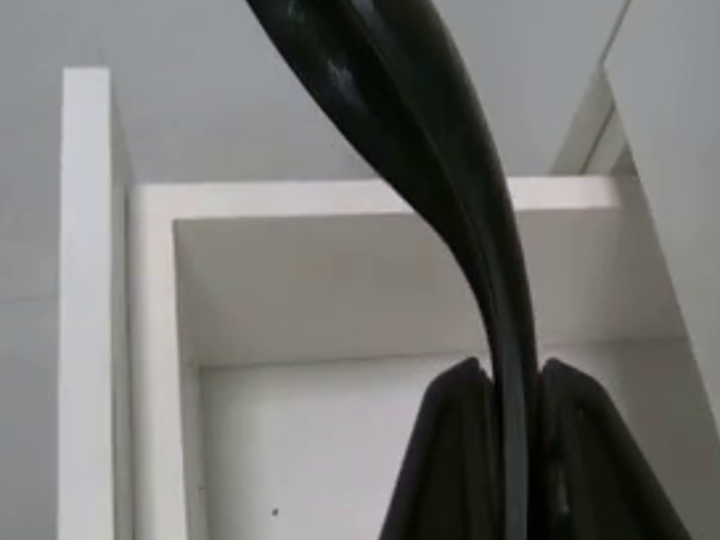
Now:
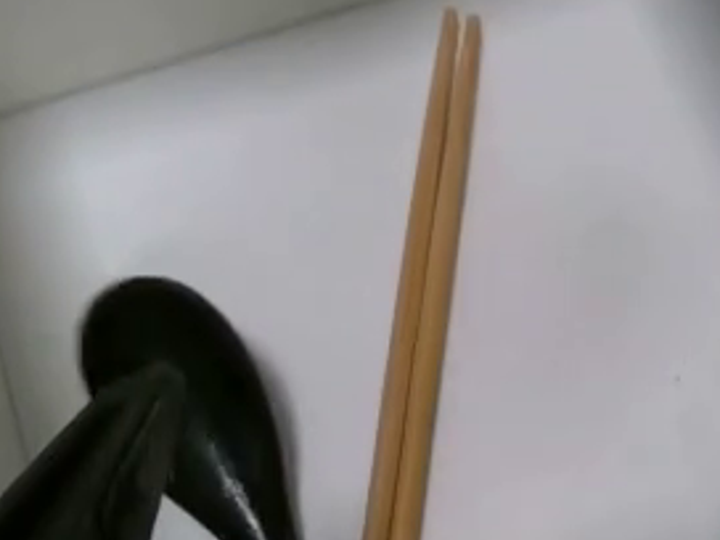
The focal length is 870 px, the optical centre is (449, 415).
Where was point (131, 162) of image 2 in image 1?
[297, 405]
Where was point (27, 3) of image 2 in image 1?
[279, 331]
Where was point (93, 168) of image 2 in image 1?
[277, 403]
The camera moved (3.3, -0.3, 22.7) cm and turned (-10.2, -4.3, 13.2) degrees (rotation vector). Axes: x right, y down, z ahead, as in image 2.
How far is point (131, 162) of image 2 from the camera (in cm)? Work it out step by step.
Same point in image 1: (297, 405)
Lens distortion: small
With the camera's turn undone = (297, 405) rotated by (10.2, 4.3, -13.2) degrees = (345, 278)
Parallax in x = 345 − 131 = 214 px
Pixels from centre = 345 − 449 = -104 px
Depth = (focal length × move right − pixels from centre × move ahead) / parallax = (870 × 3.3 − (-104) × 22.7) / 214 = (2871 − (-2360.8)) / 214 = 5231.8 / 214 = 24.4 cm
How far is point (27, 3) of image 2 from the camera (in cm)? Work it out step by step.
Same point in image 1: (279, 331)
Lens distortion: small
With the camera's turn undone = (279, 331) rotated by (10.2, 4.3, -13.2) degrees = (309, 209)
Parallax in x = 309 − 27 = 282 px
Pixels from centre = 309 − 449 = -140 px
Depth = (focal length × move right − pixels from centre × move ahead) / parallax = (870 × 3.3 − (-140) × 22.7) / 282 = (2871 − (-3178)) / 282 = 6049 / 282 = 21.5 cm
